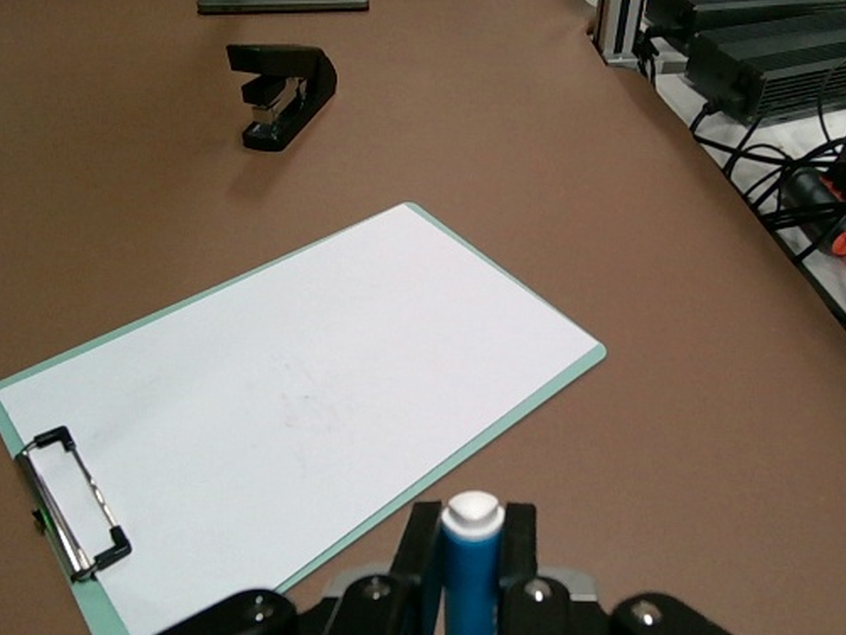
Input: I'm curious how wide the clipboard at pixel x=255, y=423 is. Answer in a sentence.
Output: Measured across, the clipboard at pixel x=255, y=423 comes to 30.1 cm.
Input: nearer the camera? the clipboard at pixel x=255, y=423 or the blue marker at pixel x=472, y=517
Answer in a sentence.
Output: Between the blue marker at pixel x=472, y=517 and the clipboard at pixel x=255, y=423, the nearer to the camera turns out to be the blue marker.
